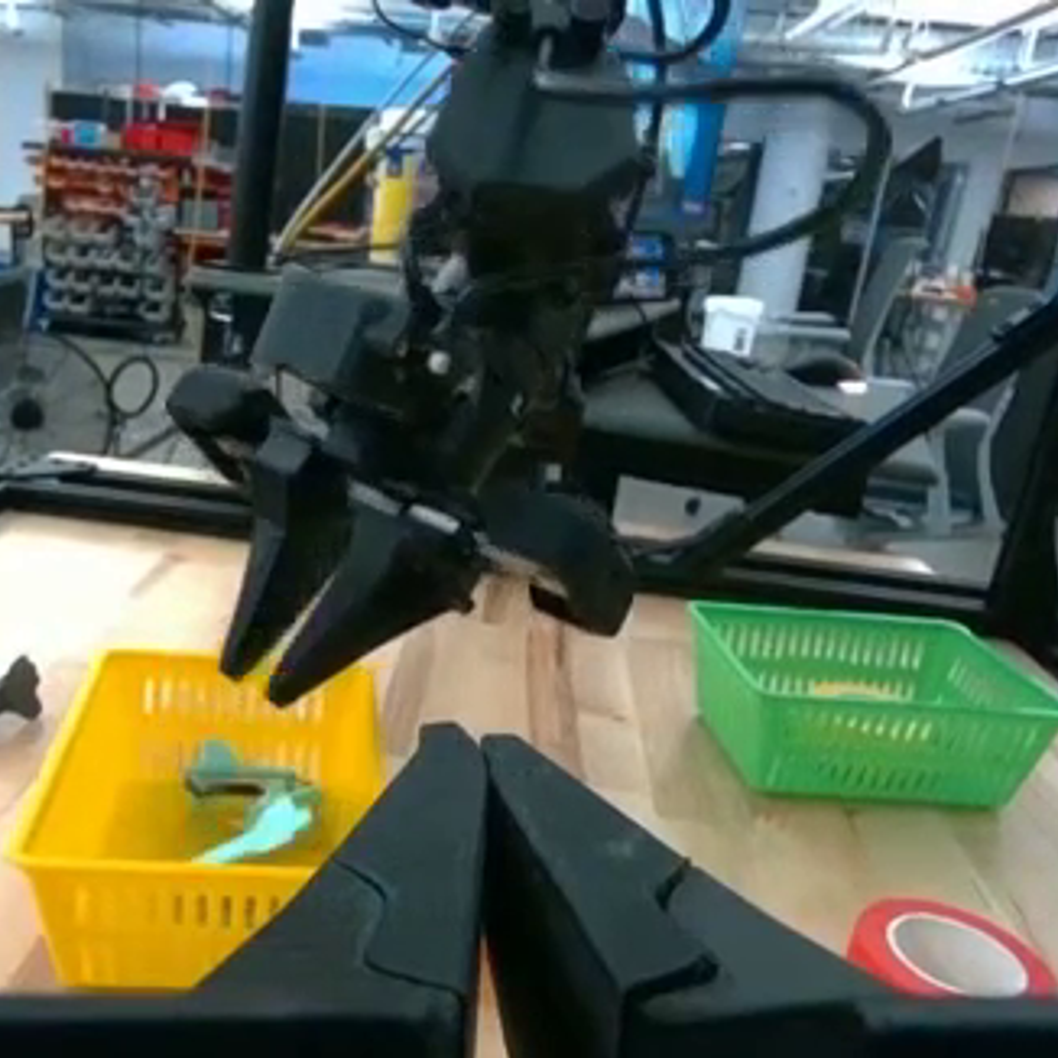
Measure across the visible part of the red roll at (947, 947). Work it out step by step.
Actual size ≈ 6.5 cm
Opposite edges: (848, 947), (1030, 947)
Size in the image = 1030 - 848 = 182 px
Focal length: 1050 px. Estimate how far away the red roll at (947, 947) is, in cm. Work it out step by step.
Depth = focal length × actual size / size in the image = 1050 × 6.5 / 182 = 37.5 cm
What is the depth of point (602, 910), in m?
0.068
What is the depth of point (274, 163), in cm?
109.9
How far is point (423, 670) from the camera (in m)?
0.598
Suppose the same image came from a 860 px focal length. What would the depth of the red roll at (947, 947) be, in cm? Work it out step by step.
Depth = focal length × actual size / size in the image = 860 × 6.5 / 182 = 30.7 cm
